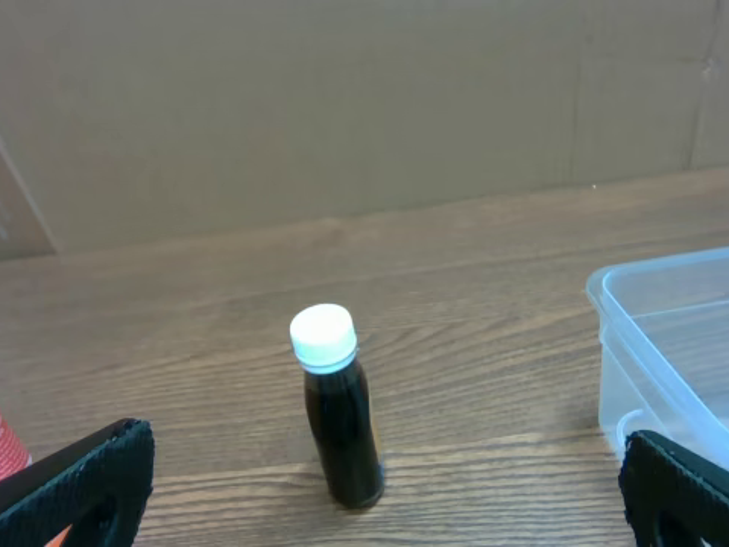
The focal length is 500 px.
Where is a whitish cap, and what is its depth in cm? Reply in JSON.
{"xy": [321, 327], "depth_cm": 23.1}
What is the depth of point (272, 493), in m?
0.28
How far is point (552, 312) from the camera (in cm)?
39.8
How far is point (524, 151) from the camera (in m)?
0.58
